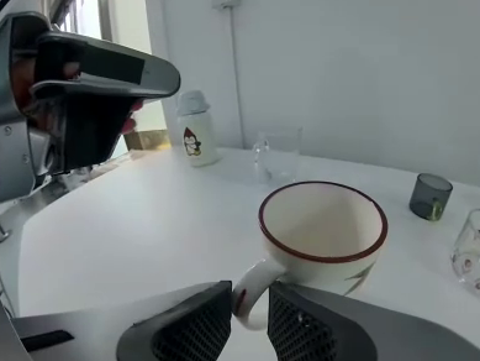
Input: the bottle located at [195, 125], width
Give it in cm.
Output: Approx. 7.8 cm.
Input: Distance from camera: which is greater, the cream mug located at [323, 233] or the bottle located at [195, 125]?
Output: The bottle.
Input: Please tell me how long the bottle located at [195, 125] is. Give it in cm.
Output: Approx. 17.7 cm.
